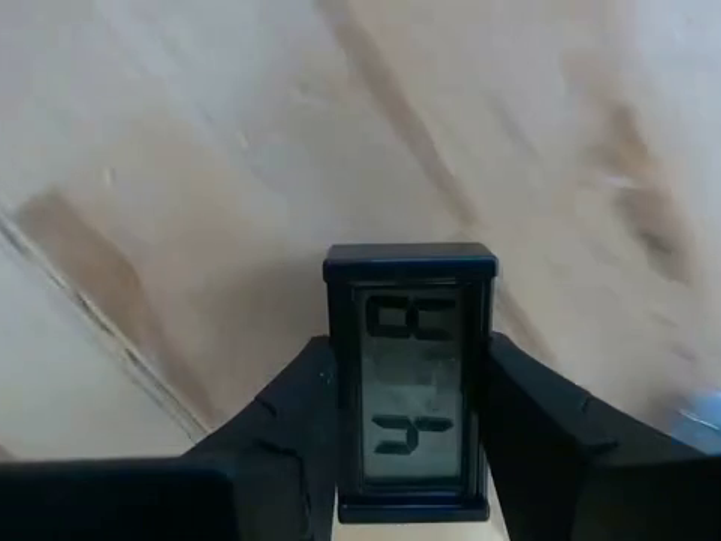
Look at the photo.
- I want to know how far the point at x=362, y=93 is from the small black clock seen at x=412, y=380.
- Close to 6.3 centimeters.
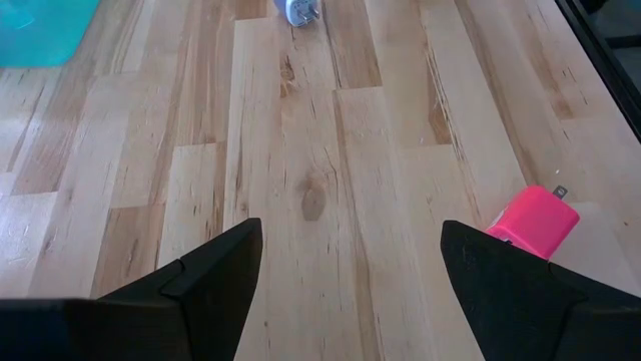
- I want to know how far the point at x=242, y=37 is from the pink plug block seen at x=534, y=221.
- Close to 28.7 centimeters.
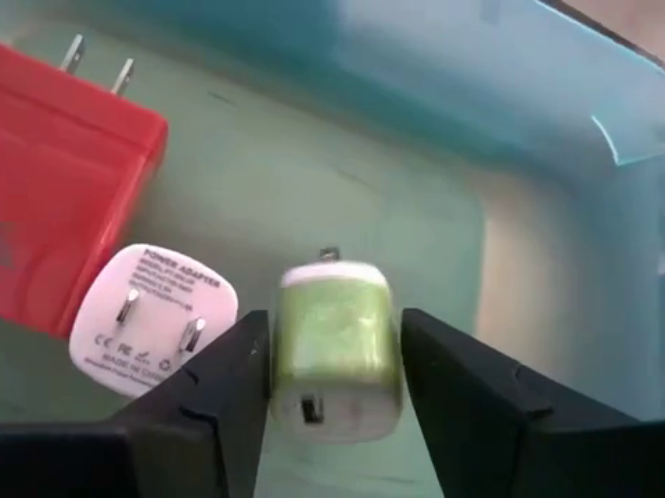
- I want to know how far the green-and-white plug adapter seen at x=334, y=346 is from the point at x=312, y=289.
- Close to 1.4 centimeters.
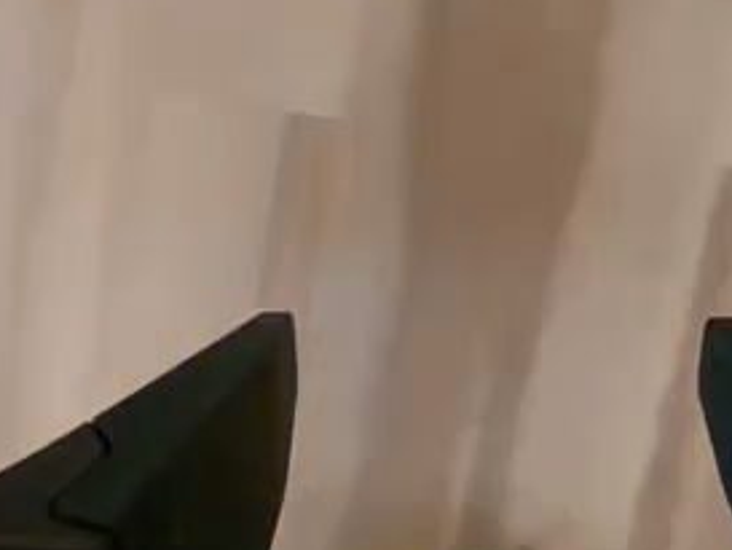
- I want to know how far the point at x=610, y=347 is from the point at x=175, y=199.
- Close to 10.8 centimeters.
